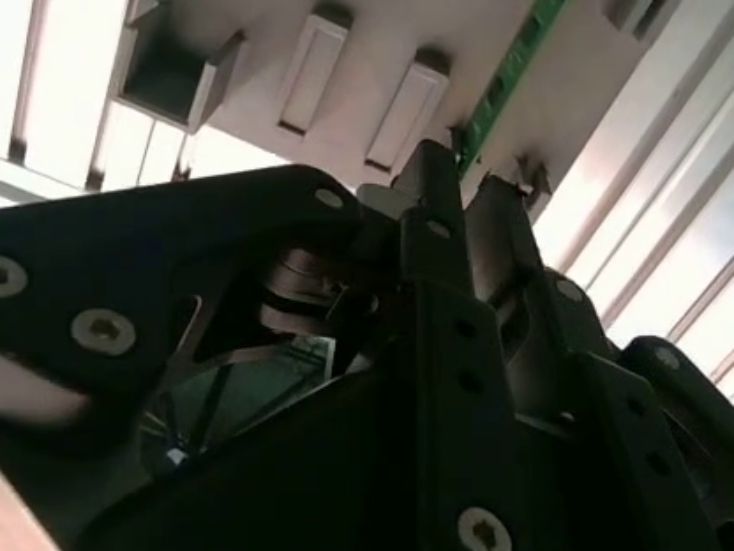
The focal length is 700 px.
sensor-to-spot at (83,274) distance (centimeters): 8
dist the spot at (422,219) to the spot at (138,354) (centimeters): 6
viewer distance to the spot at (48,16) (centimeters): 32
the spot at (422,219) range from camera (centimeters): 12
the spot at (179,520) distance from the spot at (67,207) (centimeters): 4
distance from camera to the spot at (179,520) (centimeters): 6
camera range to the spot at (22,532) (centimeters): 7
